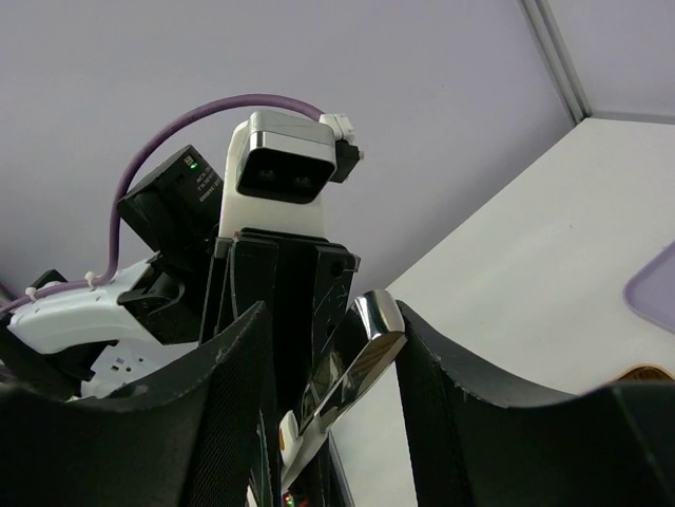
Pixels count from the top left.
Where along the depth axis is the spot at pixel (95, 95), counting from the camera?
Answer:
Depth: 24.7 inches.
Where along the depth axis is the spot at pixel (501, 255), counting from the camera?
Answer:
Depth: 26.1 inches.
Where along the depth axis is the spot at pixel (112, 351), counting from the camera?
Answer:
Depth: 18.6 inches.
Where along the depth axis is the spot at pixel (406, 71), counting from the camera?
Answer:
Depth: 28.3 inches.
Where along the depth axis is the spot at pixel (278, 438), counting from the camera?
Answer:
Depth: 6.8 inches.
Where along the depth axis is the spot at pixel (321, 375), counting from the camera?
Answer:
Depth: 5.5 inches.
